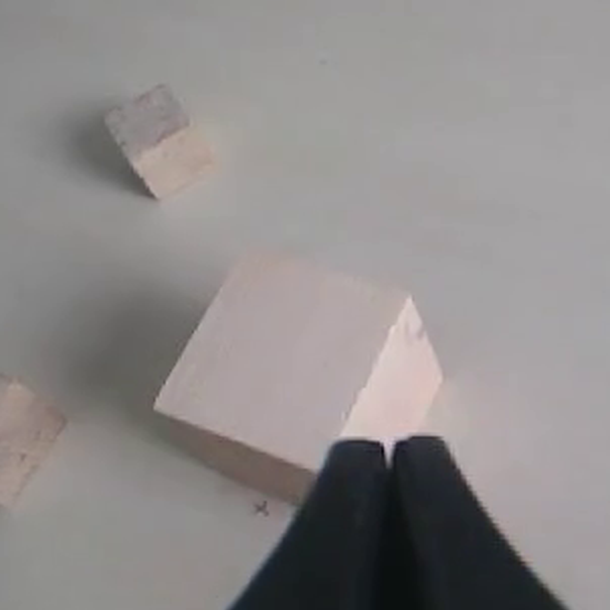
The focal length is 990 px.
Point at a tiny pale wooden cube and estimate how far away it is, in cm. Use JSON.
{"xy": [152, 132], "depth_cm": 53.7}
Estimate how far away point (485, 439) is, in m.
0.440
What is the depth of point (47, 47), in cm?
65.6
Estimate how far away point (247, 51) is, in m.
0.613
